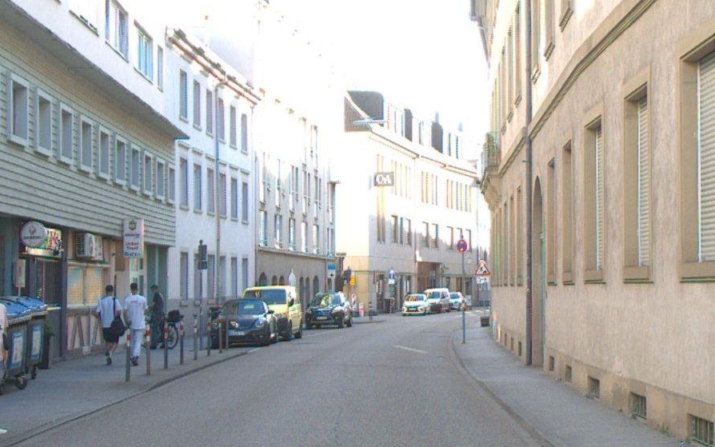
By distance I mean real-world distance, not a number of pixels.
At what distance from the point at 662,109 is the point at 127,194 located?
74.1 feet

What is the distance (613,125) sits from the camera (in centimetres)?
1743

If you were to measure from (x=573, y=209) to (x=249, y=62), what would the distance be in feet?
124

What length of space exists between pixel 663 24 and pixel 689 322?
3338 millimetres

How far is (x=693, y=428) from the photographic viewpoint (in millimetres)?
13181

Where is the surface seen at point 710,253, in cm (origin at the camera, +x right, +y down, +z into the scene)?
(366, 30, 1328)

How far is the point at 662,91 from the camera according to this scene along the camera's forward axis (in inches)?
571

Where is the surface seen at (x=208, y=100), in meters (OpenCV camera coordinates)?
(-5.71, -4.49, 49.76)

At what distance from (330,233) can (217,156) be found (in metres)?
27.9

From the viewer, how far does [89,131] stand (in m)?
30.8

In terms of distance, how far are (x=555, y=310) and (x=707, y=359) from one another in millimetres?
11562

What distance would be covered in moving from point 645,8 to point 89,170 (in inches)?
708

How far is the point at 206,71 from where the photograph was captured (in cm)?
4856

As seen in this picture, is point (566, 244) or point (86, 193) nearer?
point (566, 244)

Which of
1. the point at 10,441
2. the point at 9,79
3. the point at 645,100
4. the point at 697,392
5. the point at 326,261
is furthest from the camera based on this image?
the point at 326,261

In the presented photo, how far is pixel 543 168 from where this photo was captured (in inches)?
1039

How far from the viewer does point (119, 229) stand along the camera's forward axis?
33986 mm

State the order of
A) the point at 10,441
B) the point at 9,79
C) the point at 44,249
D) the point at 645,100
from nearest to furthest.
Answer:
the point at 10,441, the point at 645,100, the point at 9,79, the point at 44,249

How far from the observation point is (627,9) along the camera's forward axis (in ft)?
52.6

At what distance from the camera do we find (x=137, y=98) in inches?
1321

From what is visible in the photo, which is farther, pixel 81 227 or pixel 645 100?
pixel 81 227

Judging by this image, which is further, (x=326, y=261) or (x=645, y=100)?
(x=326, y=261)

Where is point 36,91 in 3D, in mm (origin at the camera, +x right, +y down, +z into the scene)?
(-6363, -2494, 25885)
